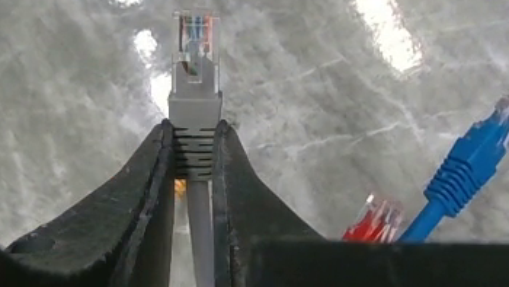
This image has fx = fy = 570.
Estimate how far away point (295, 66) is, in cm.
24.0
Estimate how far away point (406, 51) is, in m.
0.23
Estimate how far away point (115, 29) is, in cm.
26.2
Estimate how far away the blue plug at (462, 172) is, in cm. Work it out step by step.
Actual size ≈ 1.6 cm
Endpoints: (444, 161), (482, 185)
Size in the image = √((482 − 444)² + (185 − 161)²) = 45 px
Depth = focal length × actual size / size in the image = 570 × 1.6 / 45 = 20.3 cm
